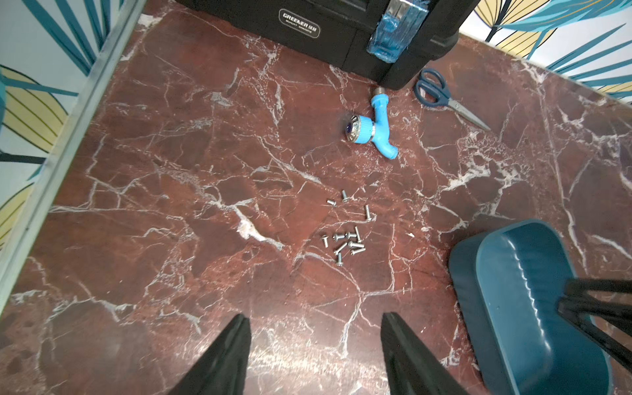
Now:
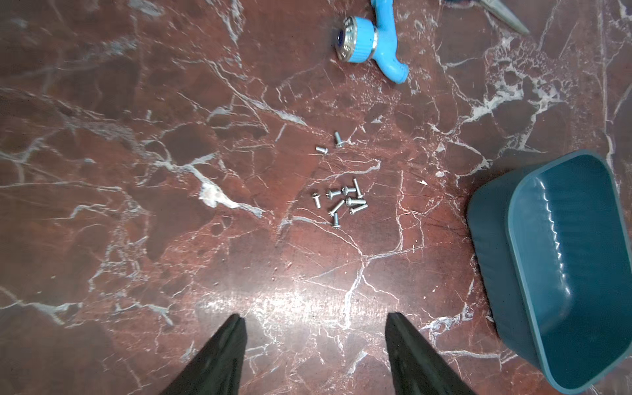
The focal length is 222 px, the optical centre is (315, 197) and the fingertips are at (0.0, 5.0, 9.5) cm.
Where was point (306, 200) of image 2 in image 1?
[317, 240]
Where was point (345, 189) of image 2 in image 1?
[348, 234]
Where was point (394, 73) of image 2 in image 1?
[387, 152]
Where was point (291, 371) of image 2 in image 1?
[293, 393]
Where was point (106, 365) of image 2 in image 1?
[142, 363]
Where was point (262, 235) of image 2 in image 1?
[280, 265]
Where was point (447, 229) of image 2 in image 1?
[432, 276]
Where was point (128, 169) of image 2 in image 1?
[190, 204]
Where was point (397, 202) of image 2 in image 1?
[389, 249]
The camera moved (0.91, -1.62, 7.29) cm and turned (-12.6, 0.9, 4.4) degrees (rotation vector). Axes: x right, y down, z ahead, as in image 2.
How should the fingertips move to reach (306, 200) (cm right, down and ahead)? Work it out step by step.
Match in image 1: (317, 240)
Lens distortion: small
Without the rotation = (317, 240) rotated by (12.6, -0.9, -4.4) degrees = (315, 191)
Shift in x = 315 - 306 = 9 px, too small to triangulate
Depth ≈ 24.9 cm
Right of the camera = (x - centre x) * depth / focal length = (306 - 315) * 24.9 / 222 = -1.0 cm
Down from the camera = (y - centre y) * depth / focal length = (200 - 197) * 24.9 / 222 = 0.3 cm
Offset = (right, down, depth) - fingertips = (-1.0, 0.3, 24.9) - (0.0, 5.0, 9.5) = (-1.0, -4.7, 15.4) cm
Between the fingers? no
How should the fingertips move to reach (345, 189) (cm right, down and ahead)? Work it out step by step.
Match in image 1: (348, 234)
Lens distortion: small
Without the rotation = (348, 234) rotated by (12.6, -0.9, -4.4) degrees = (345, 182)
Shift in y = 182 - 189 = -7 px, too small to triangulate
Depth ≈ 25.2 cm
Right of the camera = (x - centre x) * depth / focal length = (345 - 315) * 25.2 / 222 = 3.4 cm
Down from the camera = (y - centre y) * depth / focal length = (189 - 197) * 25.2 / 222 = -0.9 cm
Offset = (right, down, depth) - fingertips = (3.4, -0.9, 25.2) - (0.0, 5.0, 9.5) = (3.4, -5.9, 15.7) cm
Between the fingers? no
